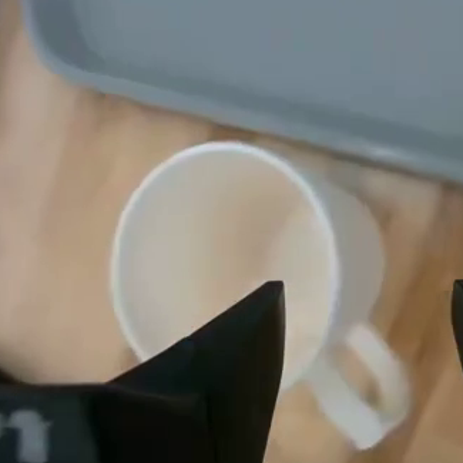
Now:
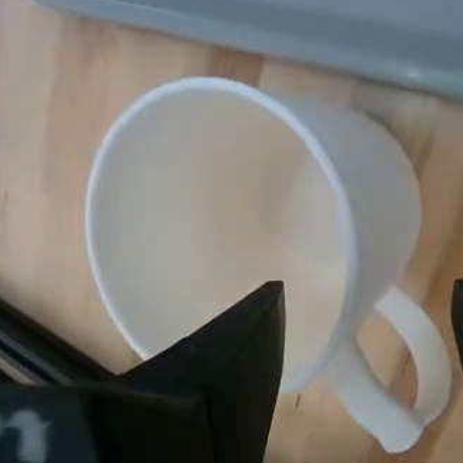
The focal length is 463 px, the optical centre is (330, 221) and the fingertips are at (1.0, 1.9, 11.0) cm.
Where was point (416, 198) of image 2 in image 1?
[381, 253]
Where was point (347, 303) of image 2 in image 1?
[330, 328]
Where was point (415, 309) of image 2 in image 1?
[379, 348]
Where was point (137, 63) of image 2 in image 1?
[144, 134]
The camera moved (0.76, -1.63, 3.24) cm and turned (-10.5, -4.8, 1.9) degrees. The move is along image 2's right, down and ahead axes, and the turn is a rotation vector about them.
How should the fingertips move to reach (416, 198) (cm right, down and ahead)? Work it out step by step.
Match in image 1: (381, 253)
Lens distortion: small
Corrected for the turn = (381, 253) rotated by (10.5, 4.8, -1.9) degrees = (421, 165)
Parallax in y = 165 - 198 = -33 px
Pixels from centre = 165 - 221 = -56 px
Depth = (focal length · move down - pixels from centre · move ahead) / parallax = (463 · (-1.63) - (-56) · 3.24) / (-33) = (-754.69 - (-181.44)) / (-33) = -573.25 / (-33) = 17.4 cm
Right of the camera = (x - centre x) · depth / focal length = (416 - 330) · 17.4 / 463 = 3.2 cm
Down from the camera = (y - centre y) · depth / focal length = (198 - 221) · 17.4 / 463 = -0.9 cm
Offset = (right, down, depth) - fingertips = (3.2, -0.9, 17.4) - (1.0, 1.9, 11.0) = (2.2, -2.8, 6.4) cm
Between the fingers? no
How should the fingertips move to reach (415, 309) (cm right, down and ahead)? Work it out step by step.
Match in image 1: (379, 348)
Lens distortion: small
Corrected for the turn = (379, 348) rotated by (10.5, 4.8, -1.9) degrees = (419, 259)
Parallax in y = 259 - 309 = -50 px
Pixels from centre = 259 - 221 = 38 px
Depth = (focal length · move down - pixels from centre · move ahead) / parallax = (463 · (-1.63) - 38 · 3.24) / (-50) = (-754.69 - 123.12) / (-50) = -877.81 / (-50) = 17.6 cm
Right of the camera = (x - centre x) · depth / focal length = (415 - 330) · 17.6 / 463 = 3.2 cm
Down from the camera = (y - centre y) · depth / focal length = (309 - 221) · 17.6 / 463 = 3.3 cm
Offset = (right, down, depth) - fingertips = (3.2, 3.3, 17.6) - (1.0, 1.9, 11.0) = (2.2, 1.4, 6.6) cm
Between the fingers? no
